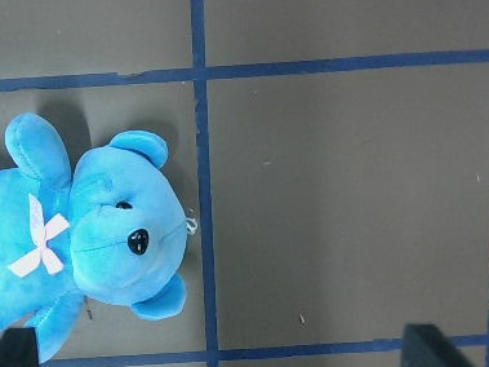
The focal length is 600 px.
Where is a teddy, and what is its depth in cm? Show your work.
Location: (57, 239)
Endpoints: (4, 135), (69, 335)
Apparent size = √((69 − 4)² + (335 − 135)²) = 210 px
Actual size ≈ 15.3 cm
Depth = focal length × actual size / apparent size = 600 × 15.3 / 210 = 43.7 cm
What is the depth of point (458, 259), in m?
0.486
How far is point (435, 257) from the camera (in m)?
0.486
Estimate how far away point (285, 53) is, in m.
0.462
